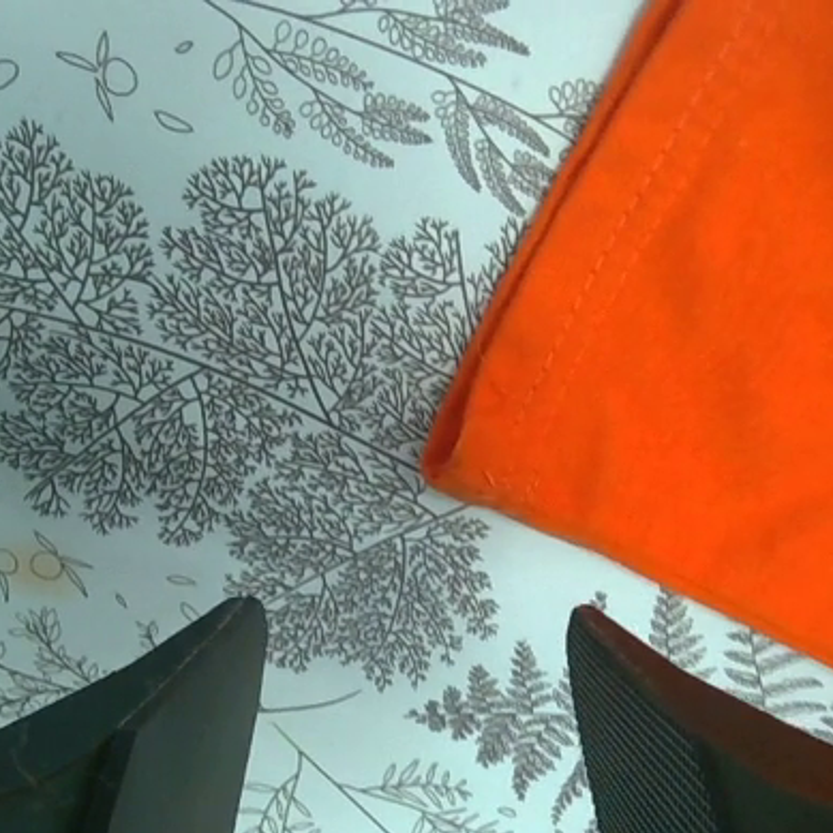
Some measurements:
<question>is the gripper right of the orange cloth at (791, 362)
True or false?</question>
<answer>False</answer>
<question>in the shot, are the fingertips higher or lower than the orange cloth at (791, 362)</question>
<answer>Lower</answer>
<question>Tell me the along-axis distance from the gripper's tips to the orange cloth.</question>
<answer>1.9 inches</answer>
